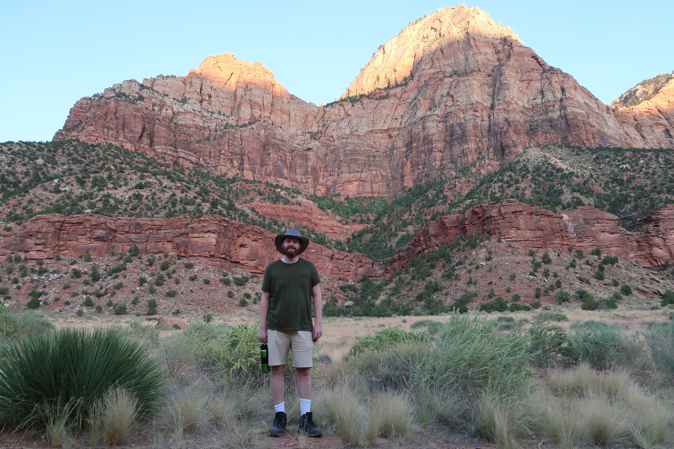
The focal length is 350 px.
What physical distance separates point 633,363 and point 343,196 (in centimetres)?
6966

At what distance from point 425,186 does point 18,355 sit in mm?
64726

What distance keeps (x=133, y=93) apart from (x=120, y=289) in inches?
1911

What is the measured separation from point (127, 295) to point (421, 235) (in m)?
33.0

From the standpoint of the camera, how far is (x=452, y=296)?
31.9 metres

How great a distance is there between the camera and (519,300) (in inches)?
1123

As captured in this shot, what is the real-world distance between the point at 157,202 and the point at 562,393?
4007 centimetres

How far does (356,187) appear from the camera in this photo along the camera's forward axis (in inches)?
3000

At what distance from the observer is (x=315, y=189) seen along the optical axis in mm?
76750

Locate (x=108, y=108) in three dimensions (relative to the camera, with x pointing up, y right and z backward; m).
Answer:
(18.62, -36.50, -55.38)

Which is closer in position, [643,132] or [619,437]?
[619,437]

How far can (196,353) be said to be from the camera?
6289 mm

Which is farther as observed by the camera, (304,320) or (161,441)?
(304,320)

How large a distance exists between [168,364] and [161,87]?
262ft

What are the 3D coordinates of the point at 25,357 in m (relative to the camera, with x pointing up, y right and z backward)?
(-1.29, -3.02, -3.35)

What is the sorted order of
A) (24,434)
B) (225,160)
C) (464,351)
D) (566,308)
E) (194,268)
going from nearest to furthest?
1. (24,434)
2. (464,351)
3. (566,308)
4. (194,268)
5. (225,160)

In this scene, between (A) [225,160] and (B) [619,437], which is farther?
(A) [225,160]

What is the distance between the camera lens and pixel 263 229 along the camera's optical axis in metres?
42.6

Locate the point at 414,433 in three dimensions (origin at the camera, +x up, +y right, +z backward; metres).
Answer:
(-2.20, 0.82, -3.64)

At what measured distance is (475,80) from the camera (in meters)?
73.2

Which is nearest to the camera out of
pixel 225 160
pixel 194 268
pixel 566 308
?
pixel 566 308

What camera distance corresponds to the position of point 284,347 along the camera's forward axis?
159 inches

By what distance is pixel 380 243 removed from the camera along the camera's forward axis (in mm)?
57781
